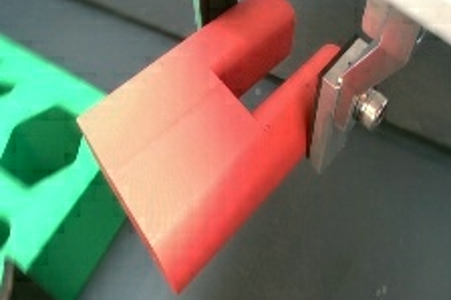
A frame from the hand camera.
max dimension of the small red plastic pronged block at (186, 160) ... 0.10 m
the small red plastic pronged block at (186, 160) range from camera ... 0.12 m
